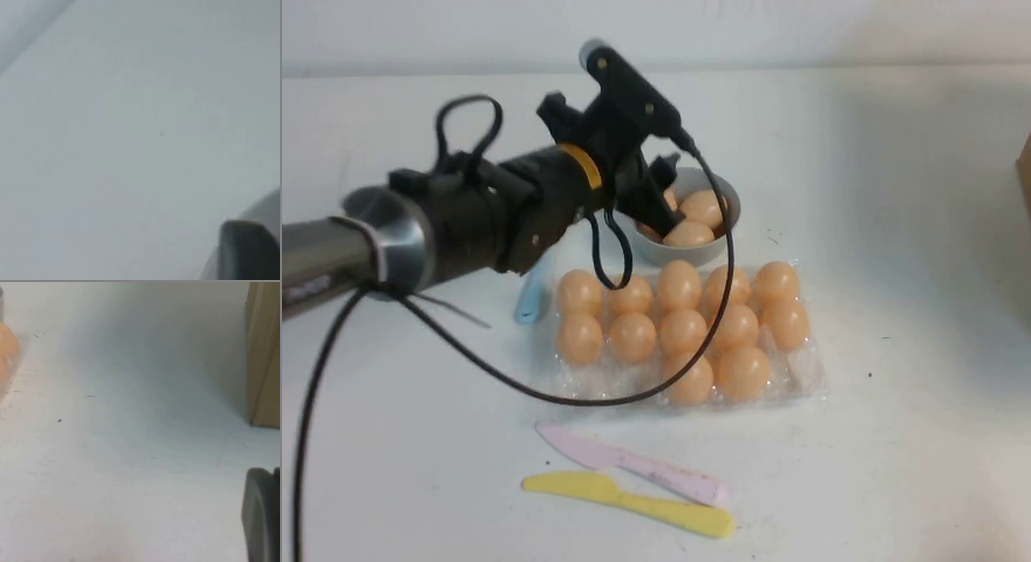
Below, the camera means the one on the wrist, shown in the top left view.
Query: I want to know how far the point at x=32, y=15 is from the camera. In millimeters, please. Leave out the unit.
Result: 547
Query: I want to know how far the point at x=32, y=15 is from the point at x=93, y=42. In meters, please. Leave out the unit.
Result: 0.073
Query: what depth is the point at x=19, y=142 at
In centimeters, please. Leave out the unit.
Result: 47.1
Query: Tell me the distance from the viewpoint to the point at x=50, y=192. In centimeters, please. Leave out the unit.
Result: 42.9
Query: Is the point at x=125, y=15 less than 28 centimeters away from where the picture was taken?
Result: no
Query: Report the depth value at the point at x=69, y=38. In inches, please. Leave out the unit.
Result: 20.6
